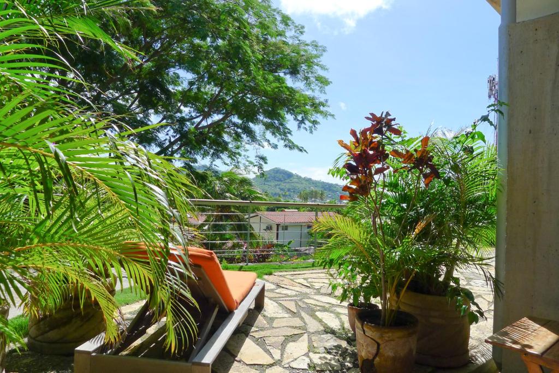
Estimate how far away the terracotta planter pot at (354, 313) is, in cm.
288.3
